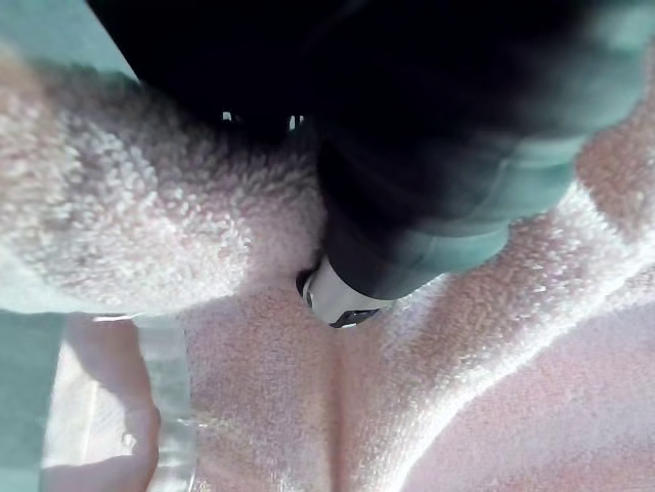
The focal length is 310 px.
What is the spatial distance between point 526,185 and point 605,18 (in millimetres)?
34

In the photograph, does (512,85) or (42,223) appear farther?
(42,223)

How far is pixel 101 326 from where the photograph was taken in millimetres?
149

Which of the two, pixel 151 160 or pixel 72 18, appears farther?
pixel 72 18

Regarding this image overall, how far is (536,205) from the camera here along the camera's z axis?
7.5 cm

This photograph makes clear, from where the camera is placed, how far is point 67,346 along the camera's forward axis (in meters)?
0.152

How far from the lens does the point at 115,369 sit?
0.536 ft

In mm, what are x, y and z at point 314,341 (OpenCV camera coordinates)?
(-8, 33, 118)

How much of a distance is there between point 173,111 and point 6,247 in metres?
0.065

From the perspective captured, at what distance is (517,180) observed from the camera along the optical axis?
7.0 centimetres

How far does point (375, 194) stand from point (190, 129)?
0.181 feet

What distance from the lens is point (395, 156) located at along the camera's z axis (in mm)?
73

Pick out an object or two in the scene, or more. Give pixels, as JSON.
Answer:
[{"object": "towel", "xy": [154, 226]}]

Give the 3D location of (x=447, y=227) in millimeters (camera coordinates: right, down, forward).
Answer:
(29, -8, 80)

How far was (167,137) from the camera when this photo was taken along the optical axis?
0.085 m

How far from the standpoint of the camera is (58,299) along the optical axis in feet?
0.313

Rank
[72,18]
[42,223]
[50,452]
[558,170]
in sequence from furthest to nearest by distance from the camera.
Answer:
[50,452] → [72,18] → [42,223] → [558,170]

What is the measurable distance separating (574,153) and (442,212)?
0.030 m
